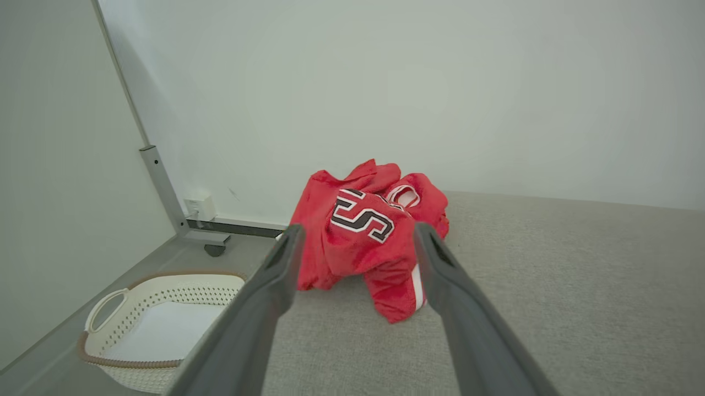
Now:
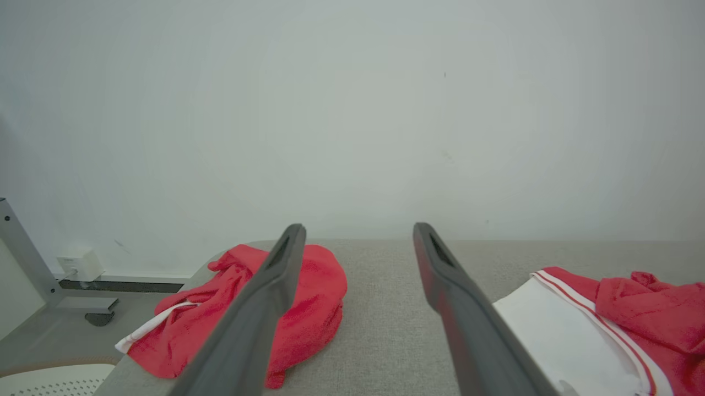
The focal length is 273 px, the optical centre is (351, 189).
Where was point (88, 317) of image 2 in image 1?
[207, 248]
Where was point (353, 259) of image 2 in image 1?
[448, 199]
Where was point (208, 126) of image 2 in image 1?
[313, 90]
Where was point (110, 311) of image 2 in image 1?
[224, 245]
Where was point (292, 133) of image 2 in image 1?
[385, 97]
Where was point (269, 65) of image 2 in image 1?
[371, 33]
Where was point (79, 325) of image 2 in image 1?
[198, 254]
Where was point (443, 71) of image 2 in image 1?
[541, 34]
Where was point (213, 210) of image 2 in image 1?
[310, 166]
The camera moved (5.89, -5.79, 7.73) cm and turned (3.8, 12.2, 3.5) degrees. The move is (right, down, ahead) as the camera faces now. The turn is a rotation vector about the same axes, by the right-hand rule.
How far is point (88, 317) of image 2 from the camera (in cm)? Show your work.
Same point in image 1: (207, 248)
Lens distortion: too large to triangulate
Depth by eye ≈ 69.8 cm
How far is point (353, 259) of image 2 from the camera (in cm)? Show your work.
Same point in image 1: (448, 199)
Lens distortion: small
Without the rotation = (448, 199) rotated by (-3.8, -12.2, -3.5) degrees = (387, 212)
Parallax in y = 212 - 259 = -47 px
Pixels from centre = 212 - 189 = 23 px
Depth = (focal length * move down - pixels from centre * move ahead) / parallax = (273 * (-5.79) - 23 * 7.73) / (-47) = (-1580.67 - 177.79) / (-47) = -1758.46 / (-47) = 37.4 cm
